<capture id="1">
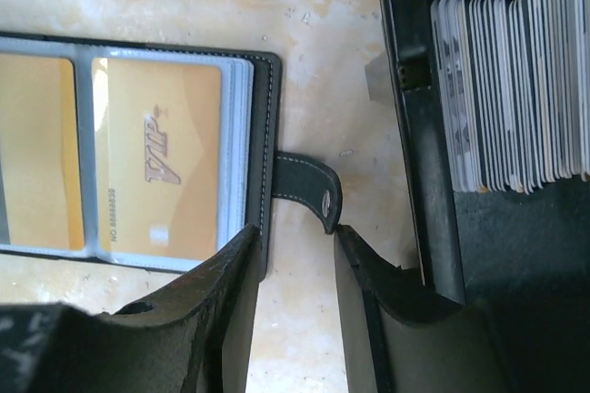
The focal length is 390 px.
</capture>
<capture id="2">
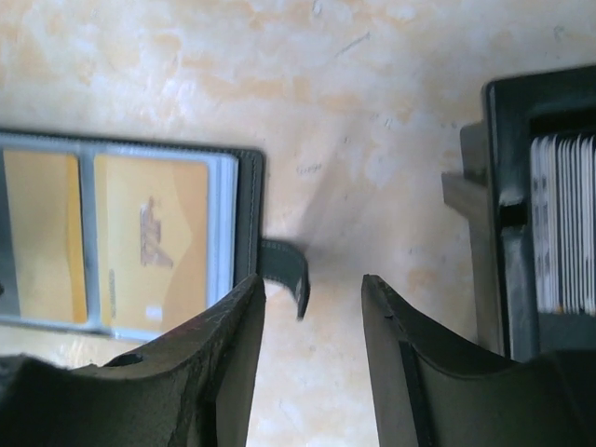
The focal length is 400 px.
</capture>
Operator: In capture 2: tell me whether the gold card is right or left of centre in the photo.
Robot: Left.
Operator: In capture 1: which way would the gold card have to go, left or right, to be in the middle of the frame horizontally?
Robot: Right.
